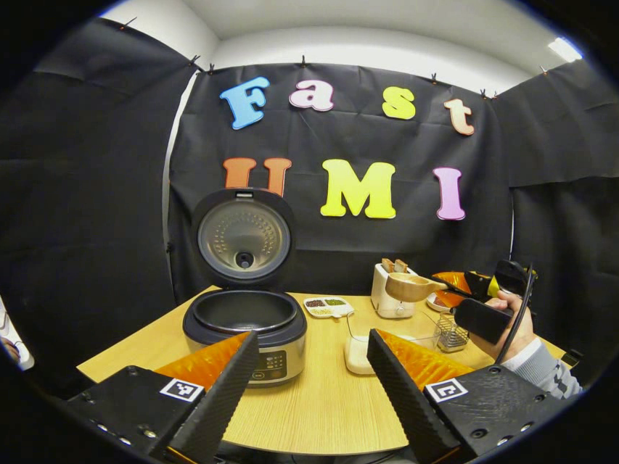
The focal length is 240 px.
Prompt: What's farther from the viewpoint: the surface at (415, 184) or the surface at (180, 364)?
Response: The surface at (415, 184).

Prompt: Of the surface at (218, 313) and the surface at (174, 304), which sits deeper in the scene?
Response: The surface at (174, 304).

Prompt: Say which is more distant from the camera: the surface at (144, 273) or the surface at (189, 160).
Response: The surface at (189, 160).

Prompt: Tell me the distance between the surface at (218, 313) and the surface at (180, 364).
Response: Roughly 35.7 cm.

